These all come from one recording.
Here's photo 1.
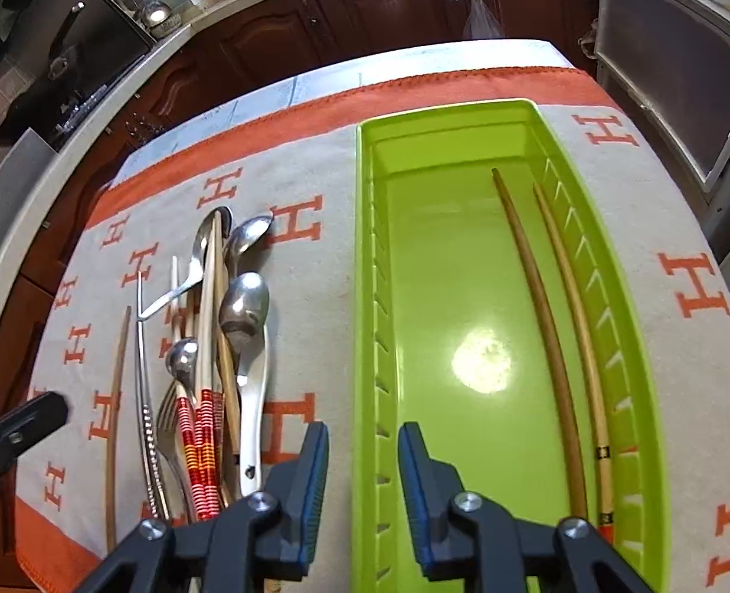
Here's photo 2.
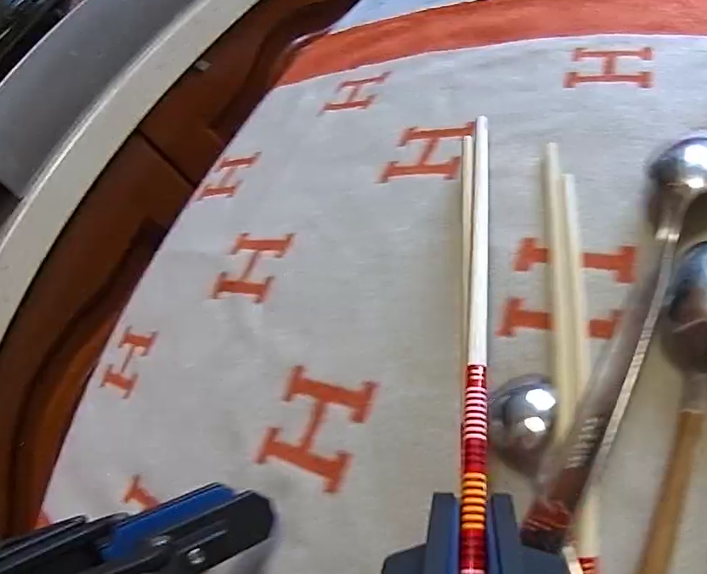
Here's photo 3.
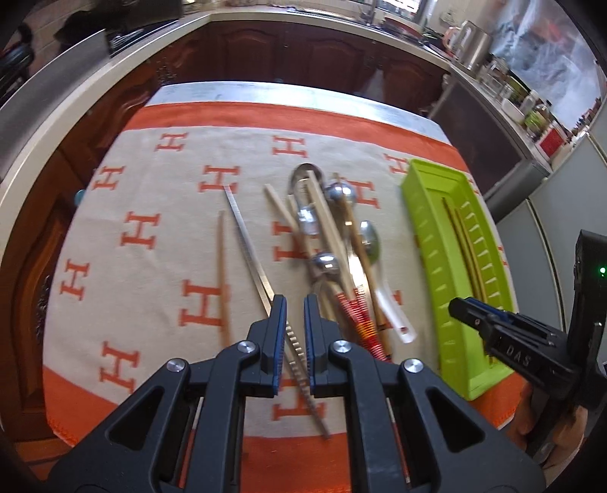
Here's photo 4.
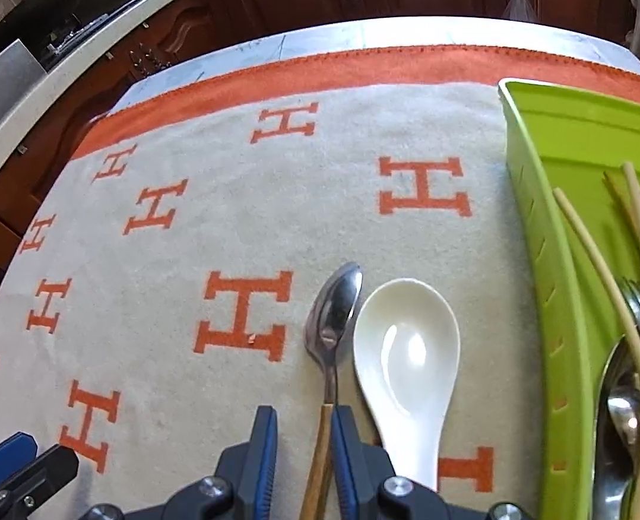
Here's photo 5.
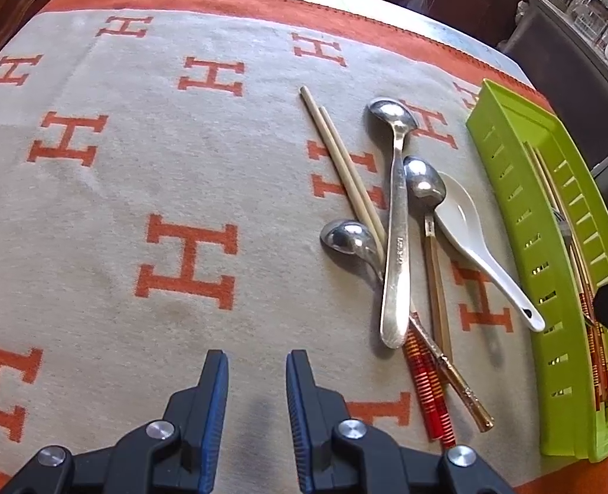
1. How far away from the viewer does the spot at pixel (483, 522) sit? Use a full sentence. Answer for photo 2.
The estimated depth of the spot at pixel (483, 522) from the camera is 105mm.
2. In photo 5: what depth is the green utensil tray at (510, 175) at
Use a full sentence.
The estimated depth of the green utensil tray at (510, 175) from the camera is 243mm.
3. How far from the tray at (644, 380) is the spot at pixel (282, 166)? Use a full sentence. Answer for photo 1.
A straight line from the spot at pixel (282, 166) to the tray at (644, 380) would be 304mm long.
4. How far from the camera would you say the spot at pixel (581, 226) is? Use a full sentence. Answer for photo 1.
As far as I can tell, the spot at pixel (581, 226) is 156mm from the camera.
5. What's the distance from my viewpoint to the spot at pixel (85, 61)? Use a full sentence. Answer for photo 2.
The distance from the camera to the spot at pixel (85, 61) is 419mm.
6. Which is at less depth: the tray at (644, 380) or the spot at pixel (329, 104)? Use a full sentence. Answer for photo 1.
Of the tray at (644, 380) and the spot at pixel (329, 104), nearest the camera position is the tray at (644, 380).
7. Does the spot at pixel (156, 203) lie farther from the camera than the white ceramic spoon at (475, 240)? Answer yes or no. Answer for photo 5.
no
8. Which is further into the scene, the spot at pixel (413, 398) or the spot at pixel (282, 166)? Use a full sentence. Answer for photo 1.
Looking at the spot at pixel (413, 398) and the spot at pixel (282, 166), the one further back is the spot at pixel (282, 166).
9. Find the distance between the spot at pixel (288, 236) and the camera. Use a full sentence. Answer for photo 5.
In camera coordinates, the spot at pixel (288, 236) has a depth of 190mm.
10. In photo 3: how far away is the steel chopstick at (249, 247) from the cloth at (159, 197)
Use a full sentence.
The 3D distance between the cloth at (159, 197) and the steel chopstick at (249, 247) comes to 128mm.
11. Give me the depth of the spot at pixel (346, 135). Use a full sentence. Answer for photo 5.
The estimated depth of the spot at pixel (346, 135) from the camera is 242mm.
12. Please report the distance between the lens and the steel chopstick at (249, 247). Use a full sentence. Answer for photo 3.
Relative to the camera, the steel chopstick at (249, 247) sits at a depth of 229mm.
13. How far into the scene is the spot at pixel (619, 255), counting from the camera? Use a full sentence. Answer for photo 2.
As far as I can tell, the spot at pixel (619, 255) is 172mm from the camera.
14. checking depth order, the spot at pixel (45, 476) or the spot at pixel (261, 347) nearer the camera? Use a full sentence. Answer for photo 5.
Between the spot at pixel (45, 476) and the spot at pixel (261, 347), the one closer to the camera is the spot at pixel (45, 476).
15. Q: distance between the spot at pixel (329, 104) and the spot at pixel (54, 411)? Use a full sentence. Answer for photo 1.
A straight line from the spot at pixel (329, 104) to the spot at pixel (54, 411) would be 352mm long.
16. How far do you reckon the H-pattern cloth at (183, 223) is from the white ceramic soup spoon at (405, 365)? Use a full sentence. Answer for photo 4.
The H-pattern cloth at (183, 223) and the white ceramic soup spoon at (405, 365) are 159mm apart.
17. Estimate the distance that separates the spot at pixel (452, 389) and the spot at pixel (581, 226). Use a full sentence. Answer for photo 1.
The actual distance between the spot at pixel (452, 389) and the spot at pixel (581, 226) is close to 106mm.
